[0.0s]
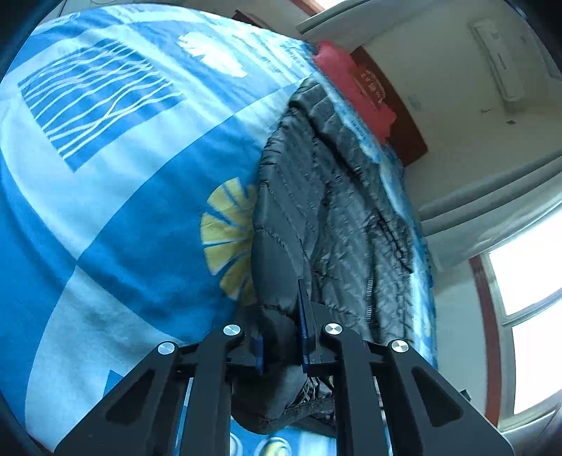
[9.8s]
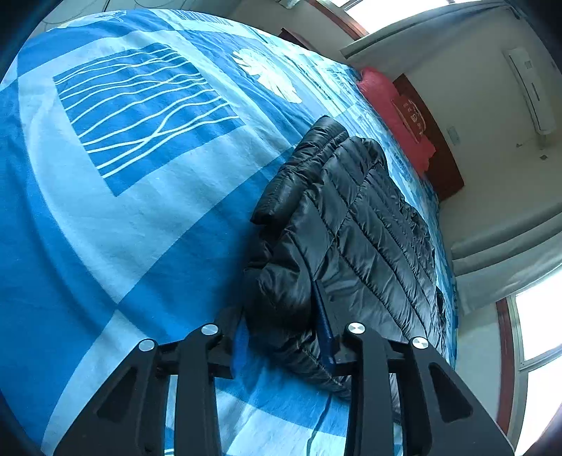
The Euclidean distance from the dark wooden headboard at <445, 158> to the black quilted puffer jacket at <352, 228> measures 190.0 cm.
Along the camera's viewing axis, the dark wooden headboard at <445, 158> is 135.1 cm out.
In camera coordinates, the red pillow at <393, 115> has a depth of 108.1 cm.
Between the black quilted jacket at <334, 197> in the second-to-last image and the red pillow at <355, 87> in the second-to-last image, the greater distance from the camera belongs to the red pillow.
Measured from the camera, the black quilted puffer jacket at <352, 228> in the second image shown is 15.9 cm away.
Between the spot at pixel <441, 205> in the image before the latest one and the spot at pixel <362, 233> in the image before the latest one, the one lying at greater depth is the spot at pixel <441, 205> in the image before the latest one.
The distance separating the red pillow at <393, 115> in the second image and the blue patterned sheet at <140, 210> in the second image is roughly 145.3 cm.
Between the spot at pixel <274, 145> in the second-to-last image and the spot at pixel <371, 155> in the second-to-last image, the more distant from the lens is the spot at pixel <371, 155> in the second-to-last image.
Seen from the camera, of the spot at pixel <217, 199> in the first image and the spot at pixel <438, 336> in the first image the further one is the spot at pixel <438, 336> in the first image.
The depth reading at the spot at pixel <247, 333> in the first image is 7.8 cm.
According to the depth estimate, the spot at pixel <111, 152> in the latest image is 9.3 cm from the camera.
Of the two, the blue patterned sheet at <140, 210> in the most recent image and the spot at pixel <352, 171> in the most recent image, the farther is the spot at pixel <352, 171> in the most recent image.
